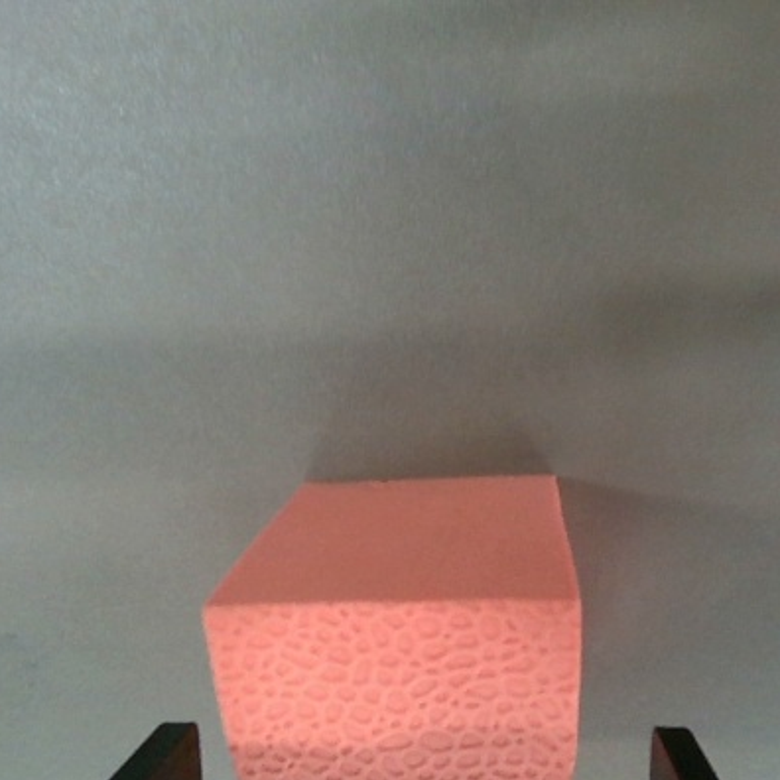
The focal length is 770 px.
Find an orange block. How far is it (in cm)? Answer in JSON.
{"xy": [396, 692], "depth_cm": 12.0}
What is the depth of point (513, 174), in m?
0.150
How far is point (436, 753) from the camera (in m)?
0.123
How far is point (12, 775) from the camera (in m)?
0.207
